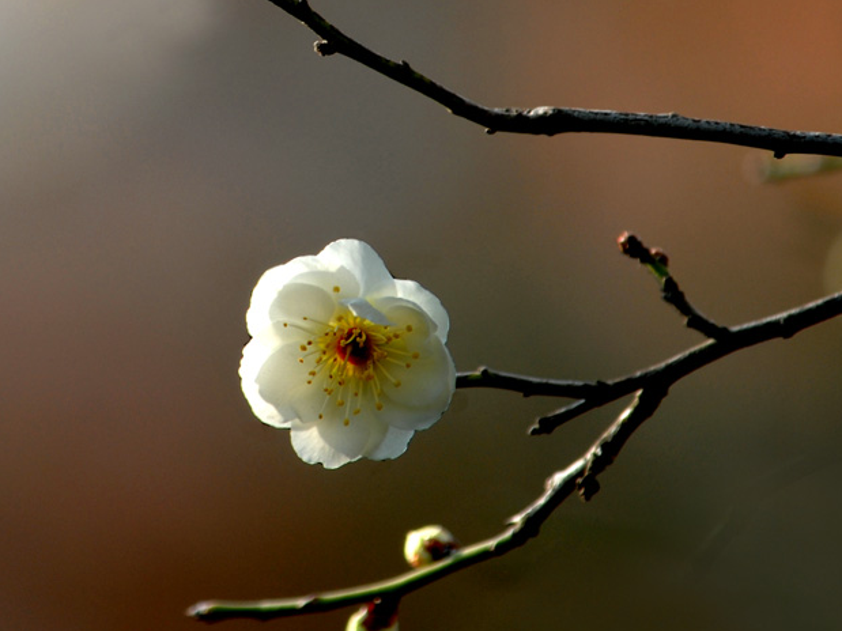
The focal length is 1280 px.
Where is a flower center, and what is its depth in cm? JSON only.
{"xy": [354, 362], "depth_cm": 15.8}
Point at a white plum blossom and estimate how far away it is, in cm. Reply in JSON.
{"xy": [346, 356], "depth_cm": 15.8}
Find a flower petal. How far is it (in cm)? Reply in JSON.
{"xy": [344, 438], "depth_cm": 15.2}
